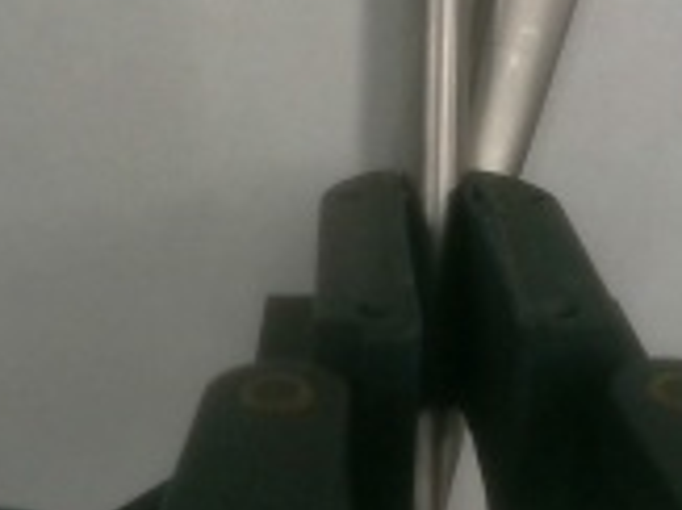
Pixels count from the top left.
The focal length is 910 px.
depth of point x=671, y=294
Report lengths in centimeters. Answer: 12.1 centimeters
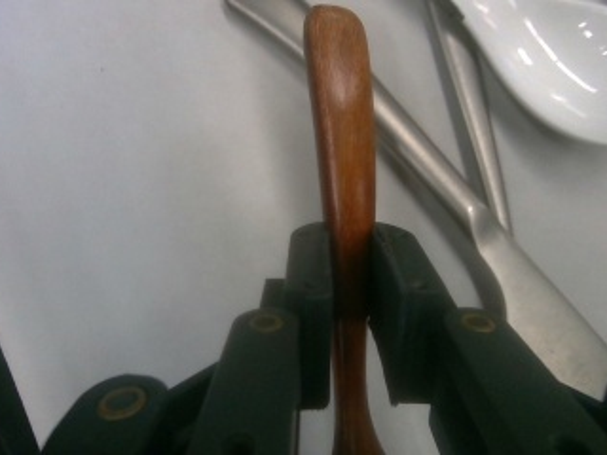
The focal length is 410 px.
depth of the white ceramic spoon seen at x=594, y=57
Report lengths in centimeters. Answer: 12.1 centimeters
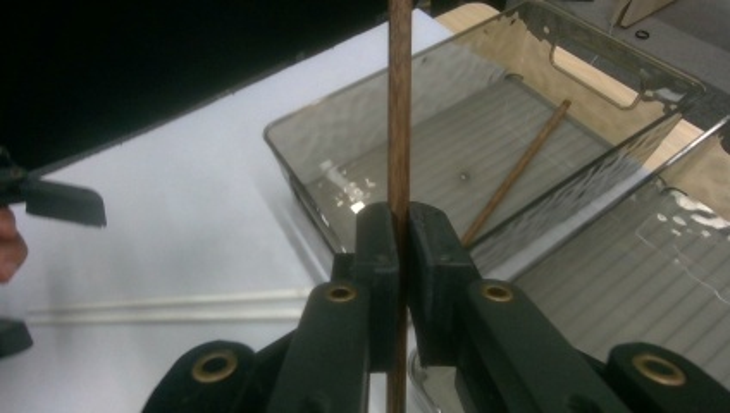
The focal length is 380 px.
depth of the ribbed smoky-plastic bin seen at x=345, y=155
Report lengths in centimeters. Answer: 33.1 centimeters
